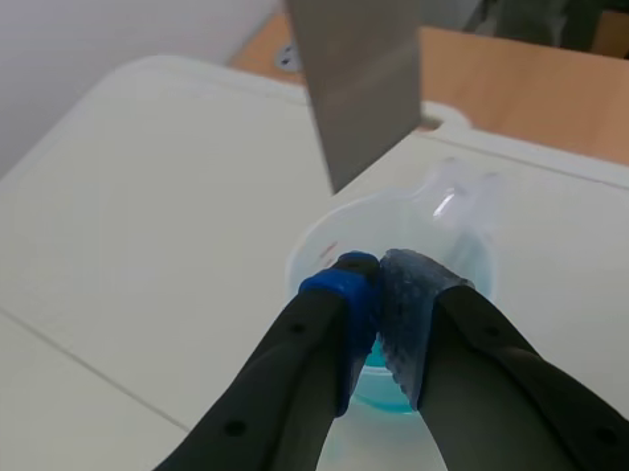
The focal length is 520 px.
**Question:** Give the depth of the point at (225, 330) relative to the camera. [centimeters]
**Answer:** Around 33.0 cm.

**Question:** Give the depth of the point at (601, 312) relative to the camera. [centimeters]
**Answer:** Around 28.1 cm.

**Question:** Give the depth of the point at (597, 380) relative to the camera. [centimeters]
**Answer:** Around 26.2 cm.

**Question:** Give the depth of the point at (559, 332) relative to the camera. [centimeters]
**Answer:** Around 28.1 cm.

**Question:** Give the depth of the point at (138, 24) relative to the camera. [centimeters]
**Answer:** Around 70.5 cm.

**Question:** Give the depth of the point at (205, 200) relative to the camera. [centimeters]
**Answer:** Around 39.8 cm.

